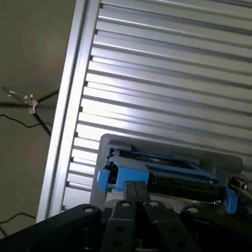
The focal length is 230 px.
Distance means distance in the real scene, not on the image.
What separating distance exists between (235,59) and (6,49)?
1.265 m

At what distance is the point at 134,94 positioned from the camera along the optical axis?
0.347 m

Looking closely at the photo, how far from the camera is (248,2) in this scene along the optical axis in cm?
33.8

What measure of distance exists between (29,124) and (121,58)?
3.396 feet

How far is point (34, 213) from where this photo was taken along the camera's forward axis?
1242mm

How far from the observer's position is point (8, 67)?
1237mm

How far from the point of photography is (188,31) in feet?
1.120

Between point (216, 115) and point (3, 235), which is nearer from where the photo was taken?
point (216, 115)

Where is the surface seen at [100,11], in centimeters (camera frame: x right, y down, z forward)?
(-3.9, -17.6, 34.3)

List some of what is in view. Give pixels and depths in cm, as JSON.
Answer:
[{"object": "disk", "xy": [163, 177], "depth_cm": 19.5}]

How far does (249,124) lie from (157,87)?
0.150 metres

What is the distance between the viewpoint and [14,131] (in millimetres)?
1238

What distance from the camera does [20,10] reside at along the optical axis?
122.5 cm

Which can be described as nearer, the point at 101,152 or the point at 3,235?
the point at 101,152

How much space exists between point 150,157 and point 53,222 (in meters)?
0.215

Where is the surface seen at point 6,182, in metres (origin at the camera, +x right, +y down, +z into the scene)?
(-0.679, 0.318, 1.248)

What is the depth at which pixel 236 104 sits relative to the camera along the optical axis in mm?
346

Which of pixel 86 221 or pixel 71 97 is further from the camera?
pixel 71 97
